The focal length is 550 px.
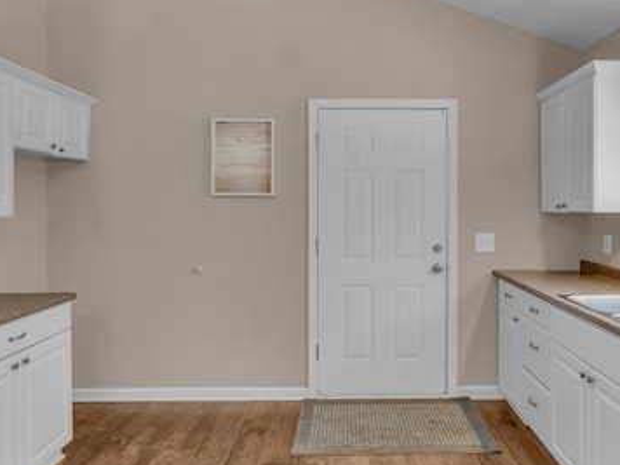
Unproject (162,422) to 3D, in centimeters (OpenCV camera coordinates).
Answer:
(-90, 118, 355)

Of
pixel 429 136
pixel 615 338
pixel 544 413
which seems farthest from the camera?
pixel 429 136

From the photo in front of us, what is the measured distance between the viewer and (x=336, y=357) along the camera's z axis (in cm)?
383

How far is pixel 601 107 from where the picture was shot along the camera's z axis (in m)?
2.91

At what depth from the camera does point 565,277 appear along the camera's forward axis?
3.43m

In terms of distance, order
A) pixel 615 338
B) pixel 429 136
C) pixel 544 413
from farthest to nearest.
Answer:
1. pixel 429 136
2. pixel 544 413
3. pixel 615 338

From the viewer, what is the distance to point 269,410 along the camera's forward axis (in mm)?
3704

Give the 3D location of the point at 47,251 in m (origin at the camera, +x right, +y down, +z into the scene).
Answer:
(-1.78, 0.13, 3.93)

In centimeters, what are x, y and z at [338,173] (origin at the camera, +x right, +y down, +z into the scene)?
(21, -41, 376)

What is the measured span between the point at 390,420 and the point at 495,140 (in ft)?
6.59

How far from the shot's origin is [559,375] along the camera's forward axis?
263cm

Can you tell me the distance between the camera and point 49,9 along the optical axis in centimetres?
383

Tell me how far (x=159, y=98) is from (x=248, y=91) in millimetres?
606

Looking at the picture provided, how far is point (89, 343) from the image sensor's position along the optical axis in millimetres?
3926

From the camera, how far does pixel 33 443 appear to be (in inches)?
109

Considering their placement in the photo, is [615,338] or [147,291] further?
[147,291]

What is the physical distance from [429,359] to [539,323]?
1020mm

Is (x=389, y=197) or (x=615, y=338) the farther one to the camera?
(x=389, y=197)

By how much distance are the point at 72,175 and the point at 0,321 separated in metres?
1.65

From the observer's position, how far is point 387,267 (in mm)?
3785

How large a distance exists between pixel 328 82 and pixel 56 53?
1.85 meters

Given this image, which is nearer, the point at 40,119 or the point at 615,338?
the point at 615,338

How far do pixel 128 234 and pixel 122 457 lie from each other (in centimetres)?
146
